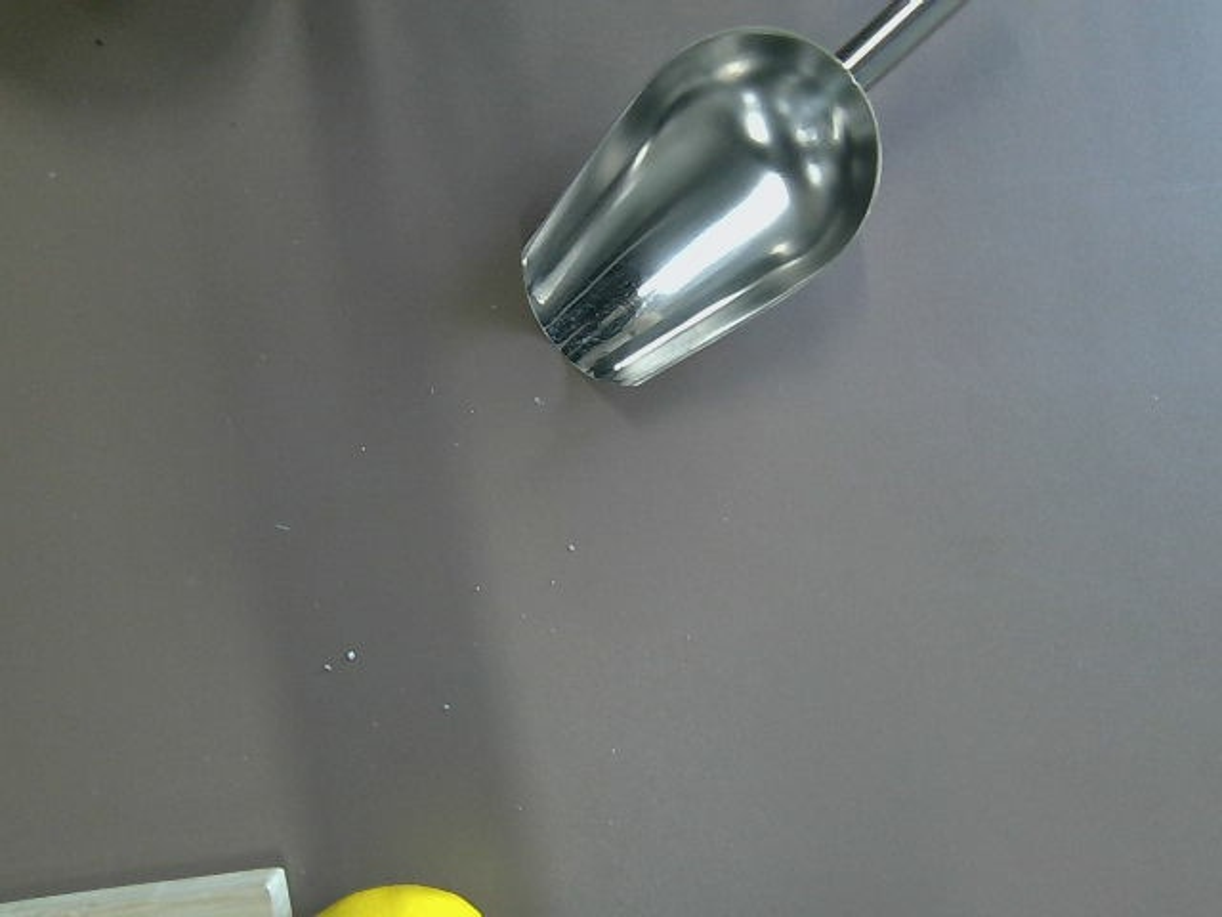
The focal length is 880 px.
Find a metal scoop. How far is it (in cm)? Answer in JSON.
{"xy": [715, 201], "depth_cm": 33.8}
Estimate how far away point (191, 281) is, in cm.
36.8
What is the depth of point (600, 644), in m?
0.371
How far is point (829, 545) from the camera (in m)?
0.370
